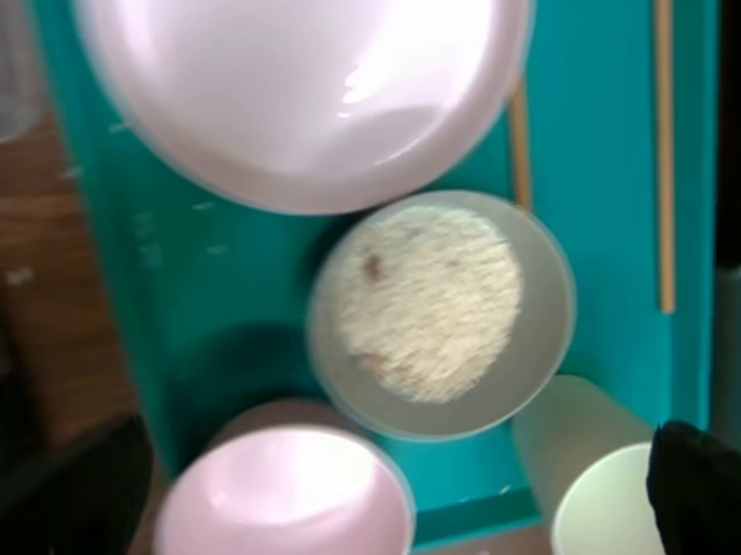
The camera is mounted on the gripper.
width of the bowl seen at <410, 421> in scene (cm): 12.7
camera depth of the small white cup seen at <582, 438> (cm): 26.2
measured depth of the bowl seen at <410, 421> (cm): 28.4
